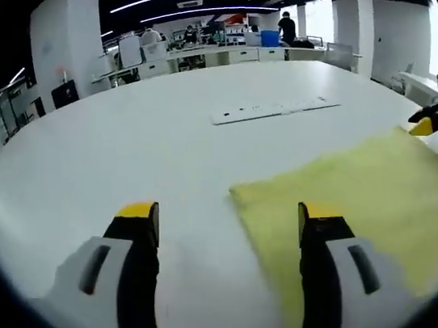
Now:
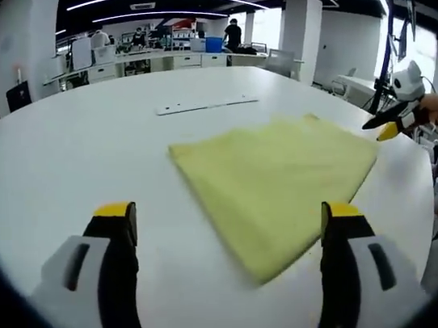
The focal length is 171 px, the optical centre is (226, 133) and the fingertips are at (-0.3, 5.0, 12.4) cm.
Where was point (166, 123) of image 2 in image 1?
[225, 134]
